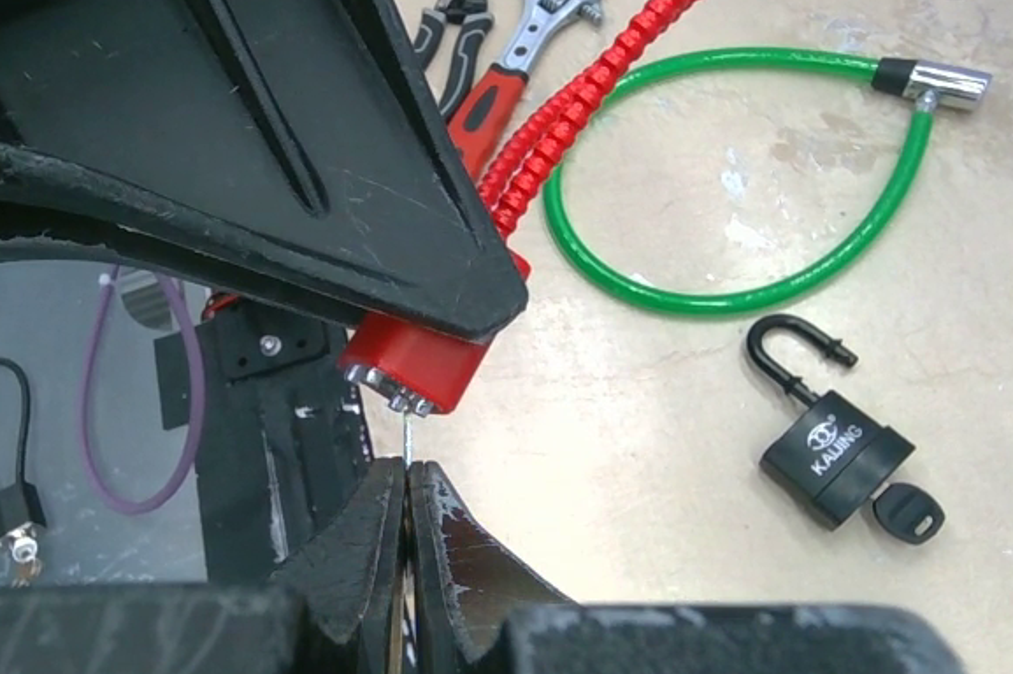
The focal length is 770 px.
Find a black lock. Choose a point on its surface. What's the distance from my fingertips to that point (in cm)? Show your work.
Where the fingertips would meet: at (409, 484), depth ≈ 14.8 cm
Black lock: at (836, 453), depth ≈ 37.3 cm
Forward = object depth − fingertip depth = 37.3 − 14.8 = 22.5 cm
Right of the fingertips ≈ 20.7 cm
Down from the fingertips ≈ 2.5 cm
Total distance = √(forward² + right² + down²) = √(22.5² + 20.7² + 2.5²) = 30.7 cm
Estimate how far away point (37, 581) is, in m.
0.465
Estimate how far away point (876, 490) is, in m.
0.378
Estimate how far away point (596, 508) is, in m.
0.415
